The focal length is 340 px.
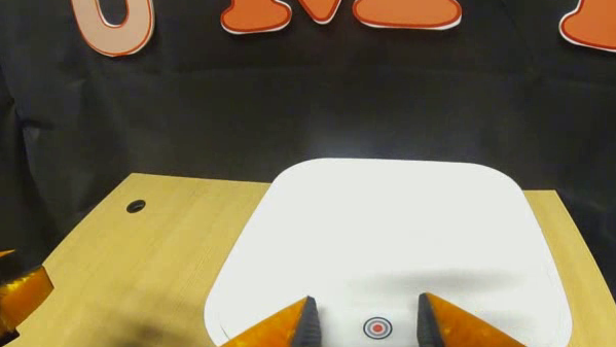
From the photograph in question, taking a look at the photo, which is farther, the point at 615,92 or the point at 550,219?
the point at 550,219

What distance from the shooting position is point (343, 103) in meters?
0.516

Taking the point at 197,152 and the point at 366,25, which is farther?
the point at 197,152

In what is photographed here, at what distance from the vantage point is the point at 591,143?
1.432ft

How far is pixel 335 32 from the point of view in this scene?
421 millimetres

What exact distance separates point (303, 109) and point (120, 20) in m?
0.421

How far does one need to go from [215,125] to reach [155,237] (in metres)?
0.310

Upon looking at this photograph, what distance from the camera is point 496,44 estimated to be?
14.57 inches

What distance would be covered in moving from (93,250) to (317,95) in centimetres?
65.2

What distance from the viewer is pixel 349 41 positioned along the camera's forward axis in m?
0.427

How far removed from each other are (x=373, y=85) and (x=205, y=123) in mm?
354

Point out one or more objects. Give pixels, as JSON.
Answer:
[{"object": "lid", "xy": [387, 248]}]

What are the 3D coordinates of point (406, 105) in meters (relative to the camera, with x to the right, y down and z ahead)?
(0.153, -0.121, 0.488)

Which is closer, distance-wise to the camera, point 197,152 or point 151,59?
point 151,59

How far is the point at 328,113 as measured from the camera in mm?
540

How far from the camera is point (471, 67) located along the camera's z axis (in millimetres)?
410

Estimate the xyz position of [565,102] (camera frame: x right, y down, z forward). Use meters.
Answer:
(0.411, -0.131, 0.401)

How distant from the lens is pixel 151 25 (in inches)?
19.00
